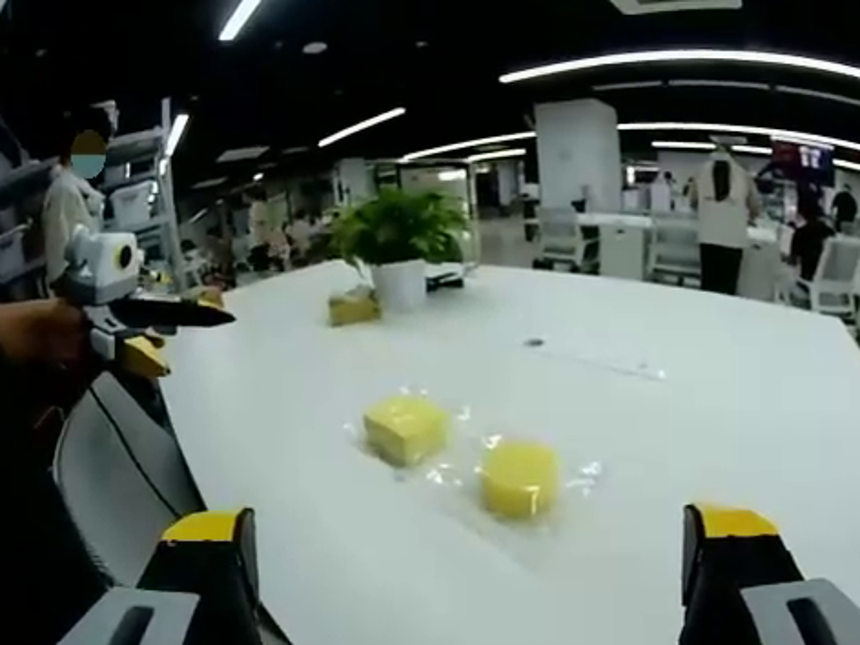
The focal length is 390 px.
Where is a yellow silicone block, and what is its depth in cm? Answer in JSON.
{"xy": [405, 427], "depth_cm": 41.8}
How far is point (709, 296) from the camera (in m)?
0.92
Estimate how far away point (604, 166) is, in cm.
515.4
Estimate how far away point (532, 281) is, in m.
1.17
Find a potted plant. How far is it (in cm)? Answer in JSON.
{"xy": [394, 232], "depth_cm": 90.1}
